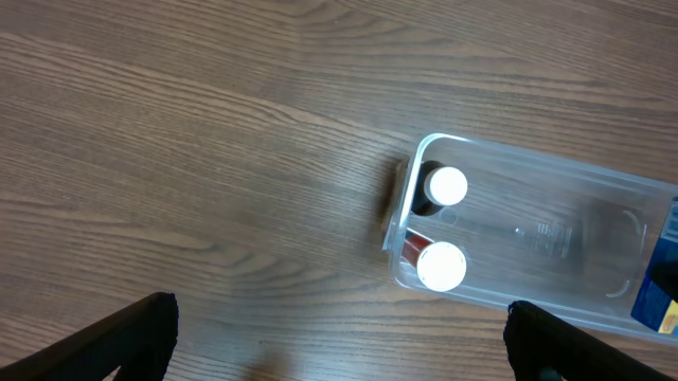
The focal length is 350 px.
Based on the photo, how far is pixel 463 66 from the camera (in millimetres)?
383

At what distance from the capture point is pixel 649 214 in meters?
0.395

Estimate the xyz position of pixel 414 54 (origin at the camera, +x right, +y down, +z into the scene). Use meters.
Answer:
(0.082, -0.151, 0.379)

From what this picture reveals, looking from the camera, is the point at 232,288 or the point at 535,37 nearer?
the point at 232,288

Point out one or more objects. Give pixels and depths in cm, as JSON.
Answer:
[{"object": "box", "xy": [648, 301], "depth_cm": 30.0}, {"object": "container", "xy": [551, 229], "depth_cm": 38.6}]

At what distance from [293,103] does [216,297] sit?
0.223m

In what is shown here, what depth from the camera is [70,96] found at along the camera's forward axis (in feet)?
1.167

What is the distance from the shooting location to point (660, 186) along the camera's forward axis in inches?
15.60

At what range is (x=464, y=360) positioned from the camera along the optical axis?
0.378 metres

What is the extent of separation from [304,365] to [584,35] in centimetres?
48.7

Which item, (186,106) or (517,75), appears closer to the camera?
(186,106)

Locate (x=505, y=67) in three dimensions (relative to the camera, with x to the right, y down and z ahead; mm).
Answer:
(187, -140, 386)

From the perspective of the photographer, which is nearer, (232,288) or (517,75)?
(232,288)

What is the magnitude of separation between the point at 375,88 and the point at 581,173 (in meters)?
0.254

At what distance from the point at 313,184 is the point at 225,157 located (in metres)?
0.097

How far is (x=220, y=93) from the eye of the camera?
0.365 m

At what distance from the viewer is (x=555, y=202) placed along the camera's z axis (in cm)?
38.7

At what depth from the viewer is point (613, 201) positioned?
39.2 centimetres
